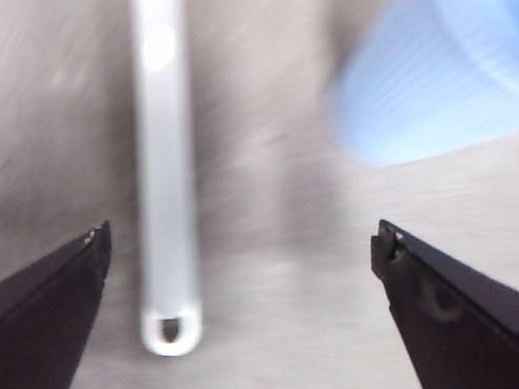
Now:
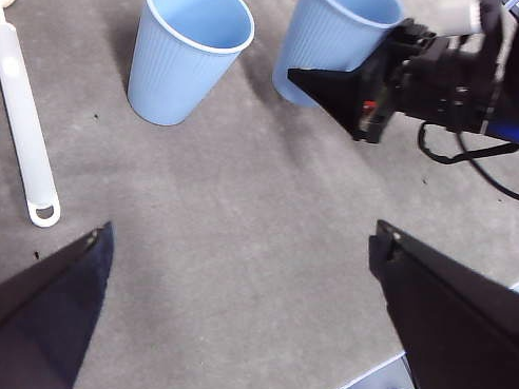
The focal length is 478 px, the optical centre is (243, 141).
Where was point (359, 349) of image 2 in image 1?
out of view
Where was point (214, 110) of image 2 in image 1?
hidden
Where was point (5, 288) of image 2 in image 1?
on the gripper
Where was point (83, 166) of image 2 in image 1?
[246, 235]
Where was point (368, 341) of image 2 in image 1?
out of view
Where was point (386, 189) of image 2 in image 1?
out of view
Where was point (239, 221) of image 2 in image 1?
hidden
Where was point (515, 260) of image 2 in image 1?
out of view
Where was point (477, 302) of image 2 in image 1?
on the gripper
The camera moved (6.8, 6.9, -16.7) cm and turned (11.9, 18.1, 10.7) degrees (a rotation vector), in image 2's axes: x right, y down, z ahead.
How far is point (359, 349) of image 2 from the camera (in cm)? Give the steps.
Same point in image 1: out of view, so can't triangulate
Depth ≈ 36.6 cm
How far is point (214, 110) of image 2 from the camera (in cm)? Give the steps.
Same point in image 1: hidden, so can't triangulate
Depth ≈ 44.2 cm
